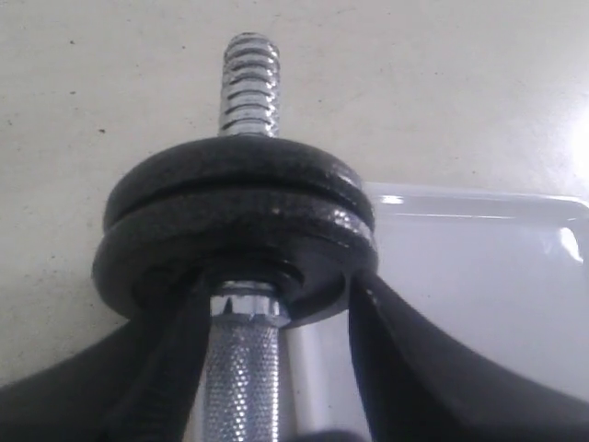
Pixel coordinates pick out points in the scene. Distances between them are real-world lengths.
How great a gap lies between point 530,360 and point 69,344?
224mm

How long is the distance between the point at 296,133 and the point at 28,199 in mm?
131

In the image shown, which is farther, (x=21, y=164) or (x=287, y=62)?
(x=287, y=62)

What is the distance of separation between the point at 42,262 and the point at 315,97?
0.535ft

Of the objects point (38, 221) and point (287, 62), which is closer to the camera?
point (38, 221)

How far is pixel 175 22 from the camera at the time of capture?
246 mm

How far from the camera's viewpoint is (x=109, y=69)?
22.0cm

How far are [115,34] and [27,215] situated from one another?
10.2 cm

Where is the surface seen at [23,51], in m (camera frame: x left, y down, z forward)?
(0.122, -0.067, 0.207)

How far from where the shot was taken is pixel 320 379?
0.660 feet

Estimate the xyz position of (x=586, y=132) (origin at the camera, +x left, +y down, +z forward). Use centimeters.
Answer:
(-22.4, -5.2, 34.9)

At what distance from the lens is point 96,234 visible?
7.45 inches

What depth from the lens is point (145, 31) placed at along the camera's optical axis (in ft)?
0.775

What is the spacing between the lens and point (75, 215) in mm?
189

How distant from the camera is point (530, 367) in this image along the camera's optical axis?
24.1cm

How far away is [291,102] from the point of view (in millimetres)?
256
